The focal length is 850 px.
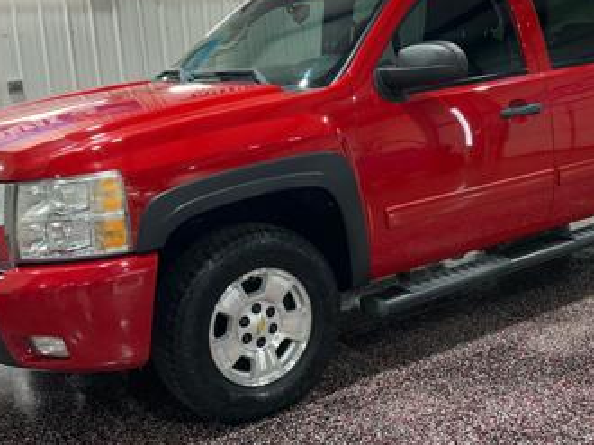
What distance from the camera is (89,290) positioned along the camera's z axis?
3028 millimetres

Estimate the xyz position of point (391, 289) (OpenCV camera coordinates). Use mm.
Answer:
(442, 309, 3983)

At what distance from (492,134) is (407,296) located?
2.85 ft

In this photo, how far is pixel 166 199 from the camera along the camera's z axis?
3.12 meters

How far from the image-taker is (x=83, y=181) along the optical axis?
9.92ft

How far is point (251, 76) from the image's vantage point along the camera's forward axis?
12.8 ft

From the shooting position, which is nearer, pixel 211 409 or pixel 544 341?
pixel 211 409

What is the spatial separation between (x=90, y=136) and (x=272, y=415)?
1.35 m

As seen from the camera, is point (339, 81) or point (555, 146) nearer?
point (339, 81)

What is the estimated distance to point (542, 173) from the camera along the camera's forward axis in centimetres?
423

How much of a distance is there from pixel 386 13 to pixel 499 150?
2.79 ft

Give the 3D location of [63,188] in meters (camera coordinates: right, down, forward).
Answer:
(-0.81, -0.12, 3.04)

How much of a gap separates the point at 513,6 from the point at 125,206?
2287 millimetres

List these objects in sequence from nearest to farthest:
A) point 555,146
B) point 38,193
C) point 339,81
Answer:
point 38,193, point 339,81, point 555,146

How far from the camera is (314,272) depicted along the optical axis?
3.53 m

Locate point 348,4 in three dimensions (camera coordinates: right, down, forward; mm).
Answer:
(246, -1042, 4041)

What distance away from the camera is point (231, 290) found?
3.34 m

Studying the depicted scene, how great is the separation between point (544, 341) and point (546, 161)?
0.89 m

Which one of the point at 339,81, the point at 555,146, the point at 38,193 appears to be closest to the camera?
the point at 38,193

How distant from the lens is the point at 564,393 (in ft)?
11.6

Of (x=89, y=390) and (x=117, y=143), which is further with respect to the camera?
(x=89, y=390)

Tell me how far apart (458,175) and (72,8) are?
548 centimetres

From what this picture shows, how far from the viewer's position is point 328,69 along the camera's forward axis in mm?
3702
